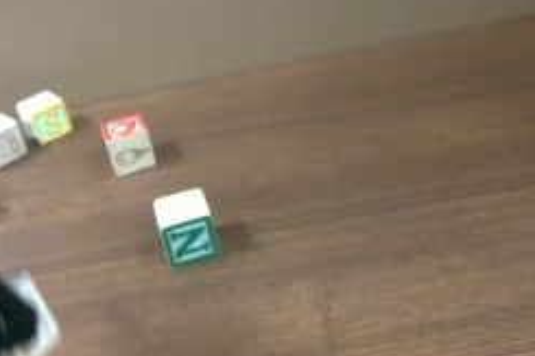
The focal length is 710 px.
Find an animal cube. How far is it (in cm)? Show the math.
Pixel: (180, 208)
Endpoints: (178, 193), (196, 263)
Size in the image = √((196 - 178)² + (263 - 193)²) = 72 px
Actual size ≈ 4.1 cm
Depth = focal length × actual size / size in the image = 710 × 4.1 / 72 = 40.4 cm
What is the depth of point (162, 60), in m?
0.630
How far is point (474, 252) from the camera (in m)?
0.378
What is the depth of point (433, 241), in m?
0.391
